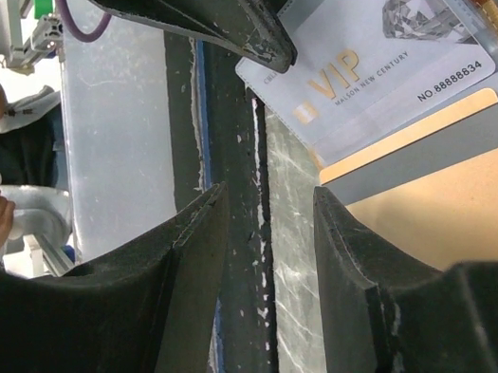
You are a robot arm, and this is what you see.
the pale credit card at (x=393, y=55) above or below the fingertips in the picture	Above.
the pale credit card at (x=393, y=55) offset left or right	Right by 4 centimeters.
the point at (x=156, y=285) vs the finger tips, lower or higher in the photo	Lower.
